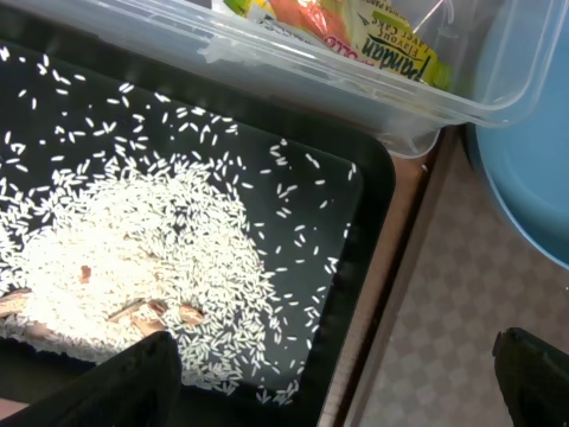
Question: Say whether the black tray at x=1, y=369 is less than 50 centimetres from the pincer tips.
[A] No
[B] Yes
Answer: [B]

